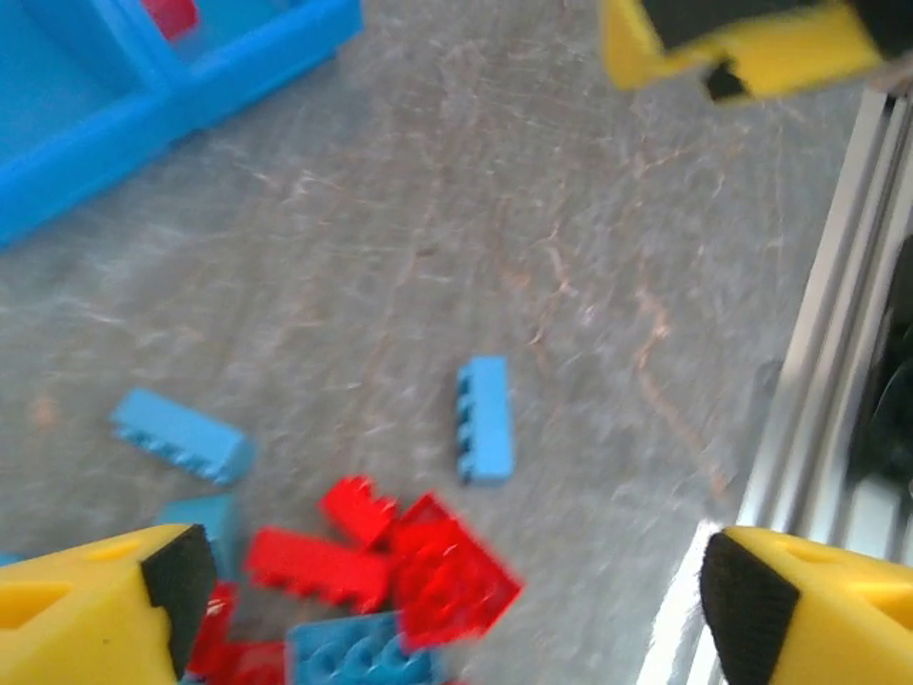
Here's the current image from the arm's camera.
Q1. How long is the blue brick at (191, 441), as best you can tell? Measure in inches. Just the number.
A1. 2.8

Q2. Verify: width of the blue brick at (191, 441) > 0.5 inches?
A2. Yes

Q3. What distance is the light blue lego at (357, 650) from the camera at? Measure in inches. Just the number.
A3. 9.5

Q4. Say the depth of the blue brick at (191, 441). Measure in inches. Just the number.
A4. 10.6

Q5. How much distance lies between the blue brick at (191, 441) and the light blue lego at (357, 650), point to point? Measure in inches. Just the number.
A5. 4.9

